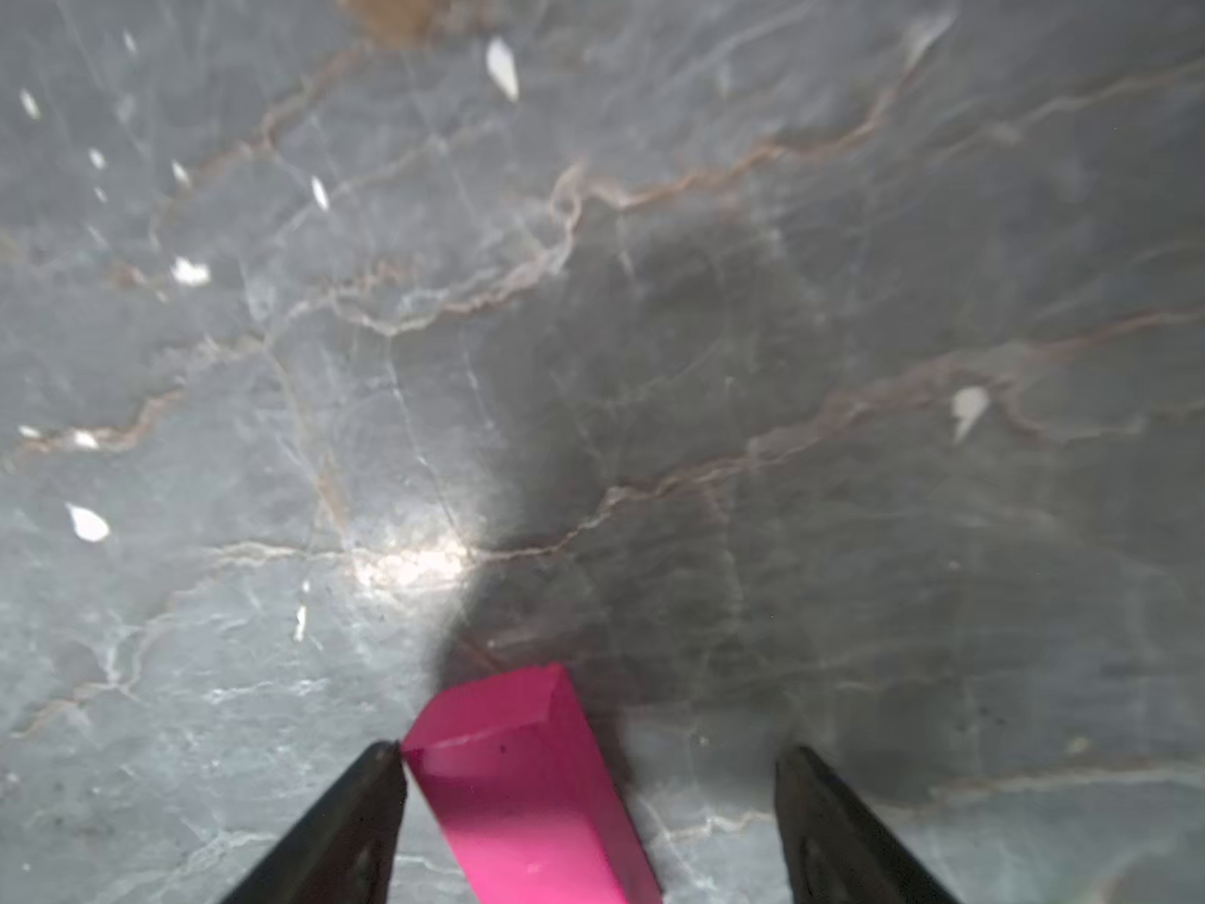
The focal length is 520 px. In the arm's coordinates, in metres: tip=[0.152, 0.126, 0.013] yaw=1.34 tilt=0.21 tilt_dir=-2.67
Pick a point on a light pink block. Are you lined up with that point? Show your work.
Light pink block: pixel (502, 750)
Where the gripper would land: (600, 769)
Offset right in the image ≈ -0.015 m
Offset up in the image ≈ 0.011 m
Image right, in the arm's axes = (cos(yaw), sin(yaw)) = (cos(1.34), sin(1.34)) = (0.229, 0.973)
Image up, in the arm's axes = (-sin(yaw), cos(yaw)) = (-0.973, 0.229)
Move = offset right × image right + offset up × image up = -0.015 × (0.229, 0.973) + 0.011 × (-0.973, 0.229) = (-0.014, -0.012) m
Target = tip + move = (0.152, 0.126) + (-0.014, -0.012) = (0.138, 0.114) m
Length of the move = √((-0.014)² + (-0.012)²) = 0.018 m
Lined up (within 0.02 m)? 0.018 < 0.02, so yes
